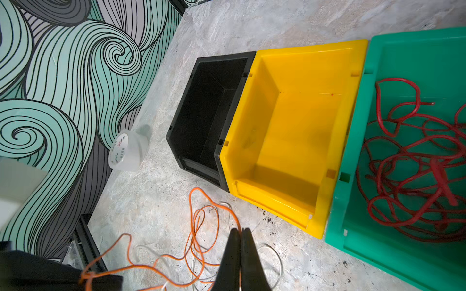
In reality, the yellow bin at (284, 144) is 12 centimeters wide.
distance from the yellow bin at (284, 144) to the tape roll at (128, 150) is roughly 37 centimeters
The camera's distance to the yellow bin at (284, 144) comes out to 24 centimeters.
